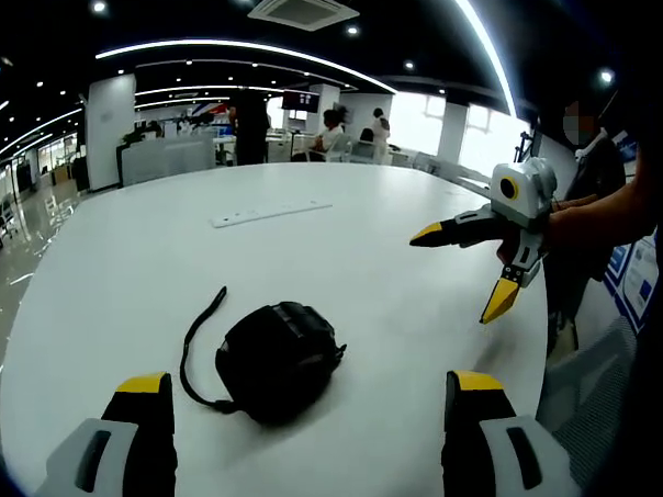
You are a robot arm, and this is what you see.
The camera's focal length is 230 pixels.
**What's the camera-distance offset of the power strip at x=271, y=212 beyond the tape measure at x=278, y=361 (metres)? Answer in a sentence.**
The difference in camera distance, the power strip at x=271, y=212 minus the tape measure at x=278, y=361, is 0.373 meters.

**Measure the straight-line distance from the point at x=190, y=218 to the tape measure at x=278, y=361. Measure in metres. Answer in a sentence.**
The tape measure at x=278, y=361 lies at a distance from the point at x=190, y=218 of about 0.430 meters.

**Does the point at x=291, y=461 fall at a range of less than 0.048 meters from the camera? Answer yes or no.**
no

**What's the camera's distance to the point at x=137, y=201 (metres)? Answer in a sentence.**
Along the camera's viewing axis, the point at x=137, y=201 is 0.502 meters out.

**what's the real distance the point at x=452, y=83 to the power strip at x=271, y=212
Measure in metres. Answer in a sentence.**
Measured in 3D, the distance from the point at x=452, y=83 to the power strip at x=271, y=212 is 5.630 meters.

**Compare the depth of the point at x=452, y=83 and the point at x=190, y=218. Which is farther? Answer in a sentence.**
Of the pair the point at x=452, y=83 and the point at x=190, y=218, the one farther out is the point at x=452, y=83.

